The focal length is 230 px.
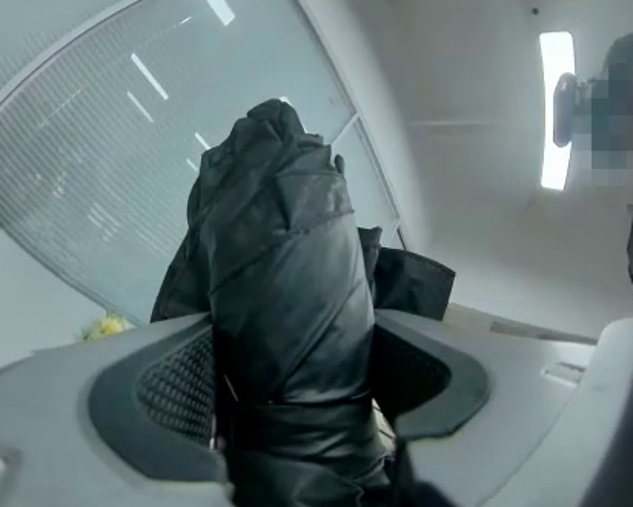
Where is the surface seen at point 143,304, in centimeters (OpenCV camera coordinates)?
(-63.8, 22.2, 75.2)

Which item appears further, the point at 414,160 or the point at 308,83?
the point at 414,160

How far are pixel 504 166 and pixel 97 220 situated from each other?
10.025ft

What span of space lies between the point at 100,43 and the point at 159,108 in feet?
1.03

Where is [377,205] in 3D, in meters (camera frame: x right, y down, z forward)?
(0.462, -0.354, 1.704)

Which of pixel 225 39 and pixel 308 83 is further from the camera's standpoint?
pixel 308 83

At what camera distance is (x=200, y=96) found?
662 millimetres

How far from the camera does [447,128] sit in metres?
1.94

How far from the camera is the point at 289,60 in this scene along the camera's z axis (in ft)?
2.82

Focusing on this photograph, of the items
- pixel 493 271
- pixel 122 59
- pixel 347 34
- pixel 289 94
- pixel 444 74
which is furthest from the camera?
pixel 493 271

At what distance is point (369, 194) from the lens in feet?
5.22

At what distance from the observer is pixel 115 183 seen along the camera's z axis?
57.5 centimetres

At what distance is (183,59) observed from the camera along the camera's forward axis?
56.4cm

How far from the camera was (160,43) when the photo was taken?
0.49 m

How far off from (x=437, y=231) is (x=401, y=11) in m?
2.50

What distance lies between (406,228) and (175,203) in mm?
2021

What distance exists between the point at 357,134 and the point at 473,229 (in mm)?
2296

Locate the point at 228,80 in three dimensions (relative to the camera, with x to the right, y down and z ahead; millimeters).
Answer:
(-346, -674, 708)

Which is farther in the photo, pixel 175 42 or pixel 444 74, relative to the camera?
pixel 444 74

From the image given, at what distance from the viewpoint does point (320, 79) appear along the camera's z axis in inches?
40.04

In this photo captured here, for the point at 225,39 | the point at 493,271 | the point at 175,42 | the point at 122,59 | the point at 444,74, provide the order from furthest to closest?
the point at 493,271
the point at 444,74
the point at 225,39
the point at 175,42
the point at 122,59

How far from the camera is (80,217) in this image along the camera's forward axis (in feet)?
1.72

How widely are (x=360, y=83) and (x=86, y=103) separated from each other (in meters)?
1.48
